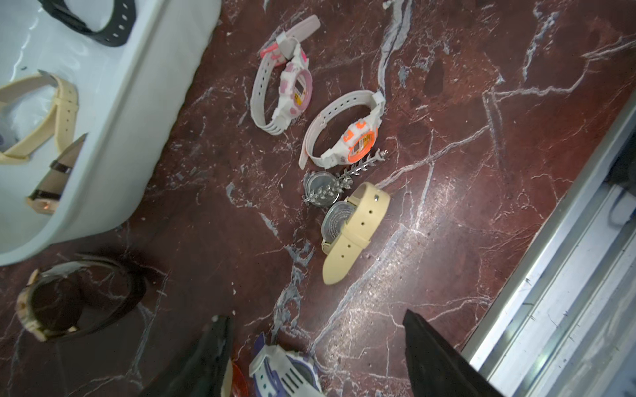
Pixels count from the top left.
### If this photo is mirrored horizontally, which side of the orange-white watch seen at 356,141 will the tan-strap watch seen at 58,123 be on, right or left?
right

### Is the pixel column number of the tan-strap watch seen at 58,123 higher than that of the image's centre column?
no

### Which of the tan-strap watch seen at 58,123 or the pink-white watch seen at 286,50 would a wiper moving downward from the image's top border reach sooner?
the pink-white watch

